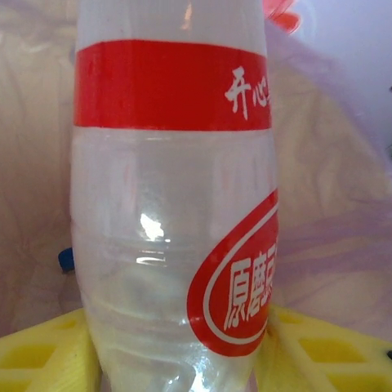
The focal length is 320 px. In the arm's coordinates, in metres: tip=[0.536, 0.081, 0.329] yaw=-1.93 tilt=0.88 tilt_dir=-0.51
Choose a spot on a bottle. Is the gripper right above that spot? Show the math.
Bottle: pixel (169, 205)
Going straight down, the gripper lands at: (177, 320)
Error right in the image: about -0.008 m
Error up in the image: about 0.018 m
Image right, in the arm's axes = (cos(yaw), sin(yaw)) = (cos(-1.93), sin(-1.93)) = (-0.352, -0.936)
Image up, in the arm's axes = (-sin(yaw), cos(yaw)) = (0.936, -0.352)
Move = error right * image right + error up * image up = -0.008 * (-0.352, -0.936) + 0.018 * (0.936, -0.352) = (0.020, 0.001) m
Target = tip + move = (0.536, 0.081) + (0.020, 0.001) = (0.556, 0.082) m
Distance to move = sqrt(0.020^2 + 0.001^2) = 0.02002 m
Lined up (within 0.02 m)? 0.02002 >= 0.02, so no
